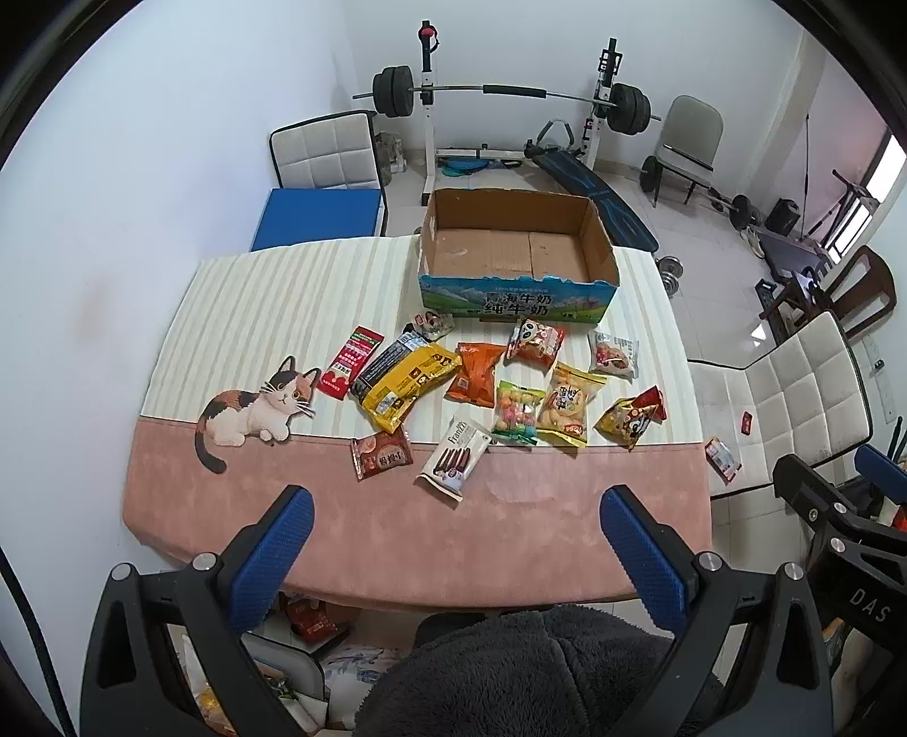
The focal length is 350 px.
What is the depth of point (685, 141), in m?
1.261
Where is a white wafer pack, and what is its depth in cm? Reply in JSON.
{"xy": [454, 457], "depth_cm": 48.7}
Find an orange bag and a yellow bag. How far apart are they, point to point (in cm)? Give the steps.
Orange bag: pixel (479, 372), depth ≈ 52.8 cm
Yellow bag: pixel (406, 377), depth ≈ 51.1 cm
Difference in the image plane ≈ 11.0 cm
Depth difference = 52.8 − 51.1 = 1.7 cm
Distance = √(difference in the image plane² + depth difference²) = √(11.0² + 1.7²) = 11.1 cm
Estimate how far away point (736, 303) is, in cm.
137.8
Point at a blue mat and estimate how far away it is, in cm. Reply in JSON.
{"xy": [318, 219], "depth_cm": 95.2}
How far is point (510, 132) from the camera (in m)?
1.536
